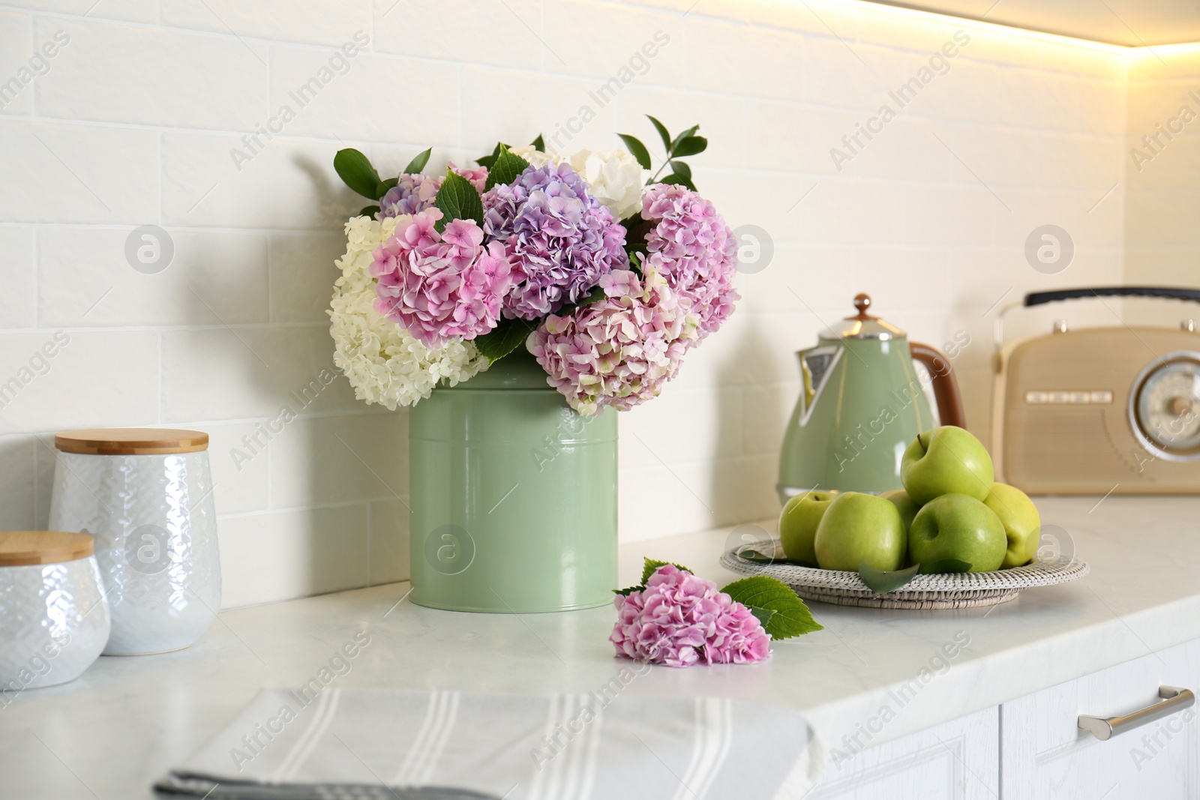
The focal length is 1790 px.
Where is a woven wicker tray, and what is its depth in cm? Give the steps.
Position in the image: (916, 587)
Edges: (721, 565), (1081, 576)
Apparent size = sqrt((1081 - 721)^2 + (576 - 565)^2) = 360 px
Physical size: about 27.9 cm
Distance = focal length * physical size / apparent size = 1790 * 27.9 / 360 = 138.7 cm
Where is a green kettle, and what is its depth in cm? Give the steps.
Position in the image: (861, 407)
Edges: (786, 500), (913, 342)
Apparent size = sqrt((913 - 786)^2 + (500 - 342)^2) = 203 px
Physical size: about 19.5 cm
Distance = focal length * physical size / apparent size = 1790 * 19.5 / 203 = 171.9 cm
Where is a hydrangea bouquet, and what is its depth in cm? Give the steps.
Position in the image: (531, 271)
Edges: (336, 289), (732, 253)
Apparent size = sqrt((732 - 336)^2 + (289 - 253)^2) = 398 px
Physical size: about 29.8 cm
Distance = focal length * physical size / apparent size = 1790 * 29.8 / 398 = 134.0 cm
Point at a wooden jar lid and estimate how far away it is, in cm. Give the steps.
Position in the image: (131, 441)
Edges: (54, 441), (208, 440)
Apparent size = sqrt((208 - 54)^2 + (441 - 440)^2) = 154 px
Physical size: about 10.9 cm
Distance = focal length * physical size / apparent size = 1790 * 10.9 / 154 = 126.7 cm
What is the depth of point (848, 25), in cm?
186.7
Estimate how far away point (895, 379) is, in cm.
171.5
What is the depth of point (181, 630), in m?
1.29
